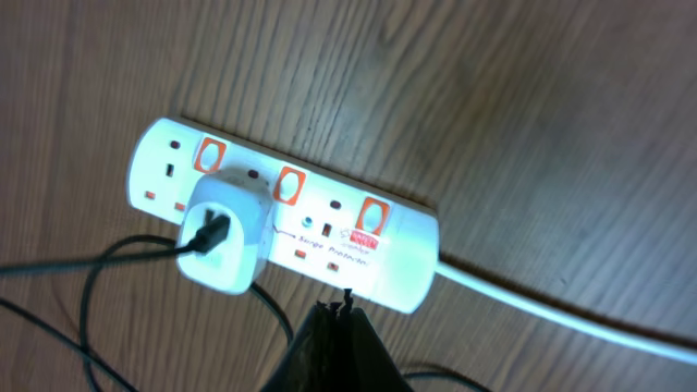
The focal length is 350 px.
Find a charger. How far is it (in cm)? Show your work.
Position in the image: (231, 199)
Edge pixels: (184, 217), (270, 242)
Size in pixels = sqrt((270 - 184)^2 + (242 - 217)^2) = 90 px
Actual size ≈ 5.1 cm
Distance from the camera = focal length * actual size / size in pixels = 350 * 5.1 / 90 = 19.8 cm
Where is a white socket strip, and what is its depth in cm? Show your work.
Position in the image: (354, 235)
Edge pixels: (270, 251), (303, 162)
Size in pixels = sqrt((303 - 270)^2 + (251 - 162)^2) = 95 px
Actual size ≈ 6.1 cm
Distance from the camera = focal length * actual size / size in pixels = 350 * 6.1 / 95 = 22.5 cm
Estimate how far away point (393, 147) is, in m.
0.22
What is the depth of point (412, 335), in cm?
25.8
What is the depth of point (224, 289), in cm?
20.4
